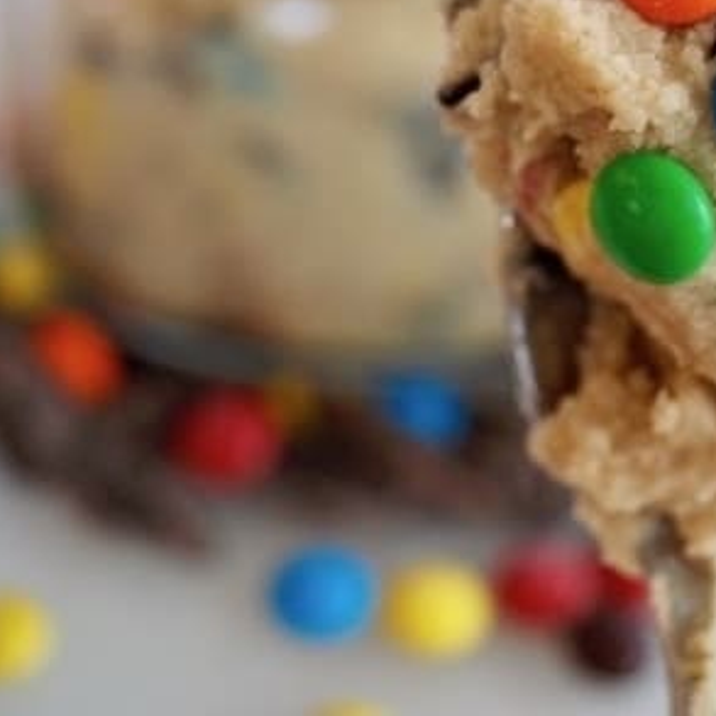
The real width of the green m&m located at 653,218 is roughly 0.012 m.
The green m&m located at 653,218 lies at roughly 0.333 m from the camera.
